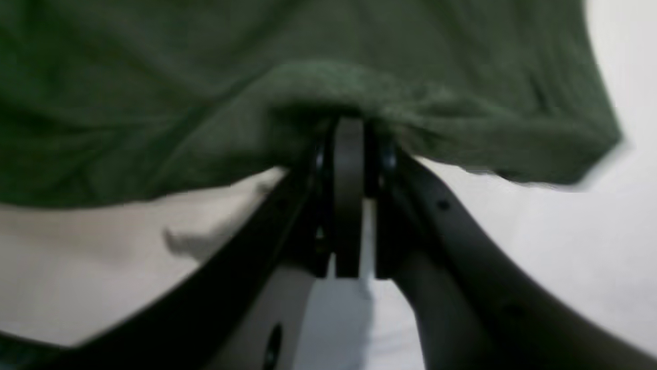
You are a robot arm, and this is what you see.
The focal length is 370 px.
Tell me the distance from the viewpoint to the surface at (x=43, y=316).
Maybe 24.0 cm.

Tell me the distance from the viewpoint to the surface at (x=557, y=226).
Maybe 22.0 cm.

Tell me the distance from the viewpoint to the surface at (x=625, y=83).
Maybe 18.7 cm.

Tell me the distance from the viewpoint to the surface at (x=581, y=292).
Maybe 23.6 cm.

